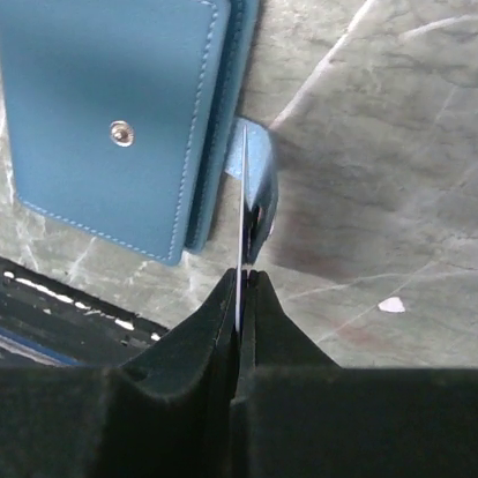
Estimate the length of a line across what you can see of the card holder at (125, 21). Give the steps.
Real size ~ 7.9 cm
Opposite edges: (1, 72), (236, 120)
Size in the image = sqrt((236 - 1)**2 + (120 - 72)**2) = 240 px
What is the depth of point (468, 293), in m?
0.176
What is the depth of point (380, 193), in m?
0.163
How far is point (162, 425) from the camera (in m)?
0.045
